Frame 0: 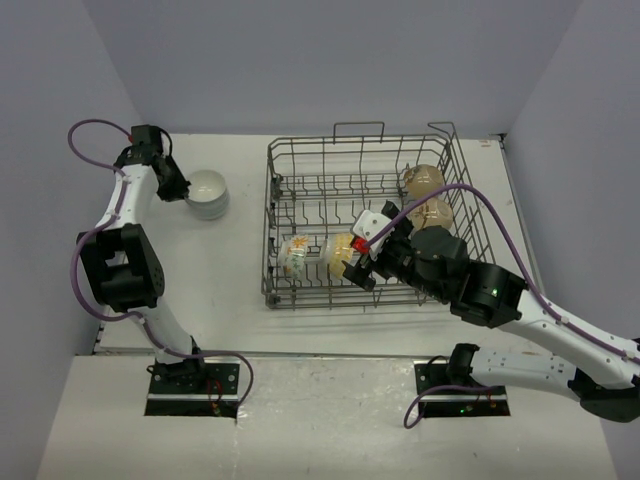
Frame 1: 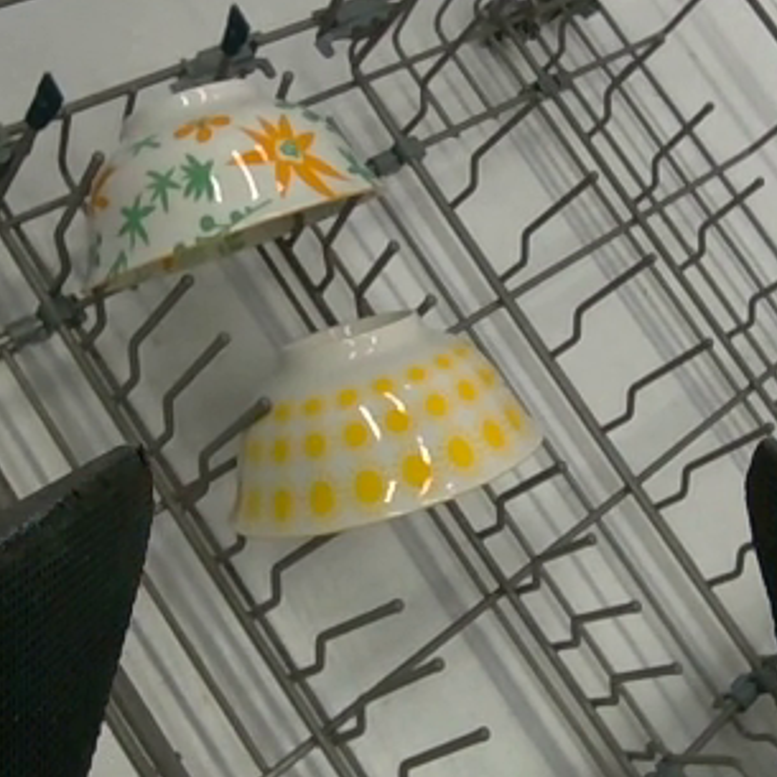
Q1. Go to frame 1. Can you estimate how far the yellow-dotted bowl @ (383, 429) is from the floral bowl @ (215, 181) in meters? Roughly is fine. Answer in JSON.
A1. {"answer_m": 0.10}

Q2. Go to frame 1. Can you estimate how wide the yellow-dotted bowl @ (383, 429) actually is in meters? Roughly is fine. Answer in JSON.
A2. {"answer_m": 0.07}

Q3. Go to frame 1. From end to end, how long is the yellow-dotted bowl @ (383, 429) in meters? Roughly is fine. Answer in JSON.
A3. {"answer_m": 0.10}

